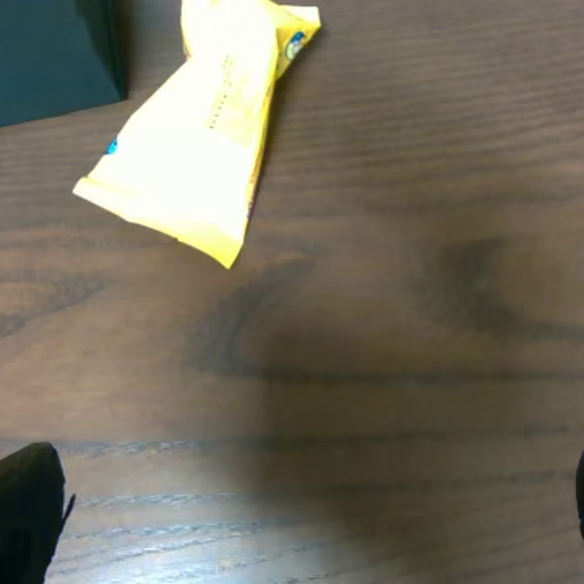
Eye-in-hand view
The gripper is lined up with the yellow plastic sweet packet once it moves 5 centimeters to the left and 3 centimeters up.
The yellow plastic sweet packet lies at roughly 20 centimeters from the camera.
